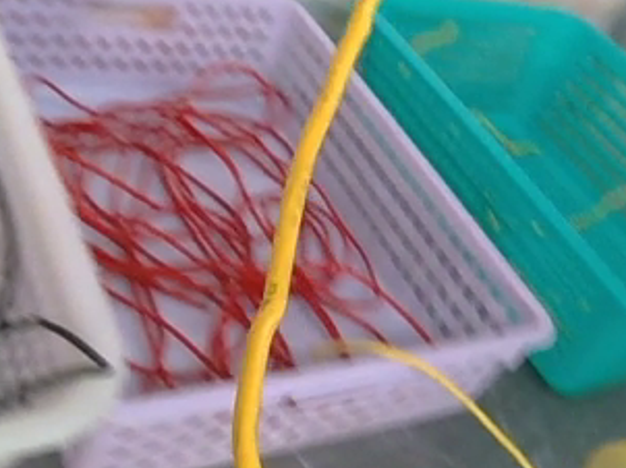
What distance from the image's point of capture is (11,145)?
35.5cm

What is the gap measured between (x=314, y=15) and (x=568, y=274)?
32.1 cm

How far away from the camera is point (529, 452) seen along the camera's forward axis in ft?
1.542

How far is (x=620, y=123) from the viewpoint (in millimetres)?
699

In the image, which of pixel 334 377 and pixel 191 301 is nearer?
pixel 334 377

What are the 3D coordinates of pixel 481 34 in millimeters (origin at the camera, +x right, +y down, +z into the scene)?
(140, -165, 697)

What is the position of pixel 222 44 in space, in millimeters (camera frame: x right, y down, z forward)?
(-66, -137, 607)

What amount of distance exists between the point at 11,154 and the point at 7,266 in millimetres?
50

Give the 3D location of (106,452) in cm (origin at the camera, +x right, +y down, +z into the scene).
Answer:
(-8.4, 8.9, 32.4)

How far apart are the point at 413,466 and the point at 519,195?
170 mm

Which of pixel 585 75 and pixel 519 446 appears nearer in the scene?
pixel 519 446

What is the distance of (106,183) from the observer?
504mm

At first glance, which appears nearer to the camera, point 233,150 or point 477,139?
point 477,139

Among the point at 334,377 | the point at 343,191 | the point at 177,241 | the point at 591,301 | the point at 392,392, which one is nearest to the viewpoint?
the point at 334,377

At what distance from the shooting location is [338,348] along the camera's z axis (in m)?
0.471

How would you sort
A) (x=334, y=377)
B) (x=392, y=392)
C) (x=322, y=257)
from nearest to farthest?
1. (x=334, y=377)
2. (x=392, y=392)
3. (x=322, y=257)

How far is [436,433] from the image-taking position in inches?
17.91

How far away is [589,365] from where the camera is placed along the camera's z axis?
481 millimetres

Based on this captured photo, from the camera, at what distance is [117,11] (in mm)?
553

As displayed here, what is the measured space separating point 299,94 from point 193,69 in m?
0.080

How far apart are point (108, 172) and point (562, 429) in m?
0.318

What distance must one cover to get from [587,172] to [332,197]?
0.881 ft

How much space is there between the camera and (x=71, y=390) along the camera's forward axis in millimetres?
273
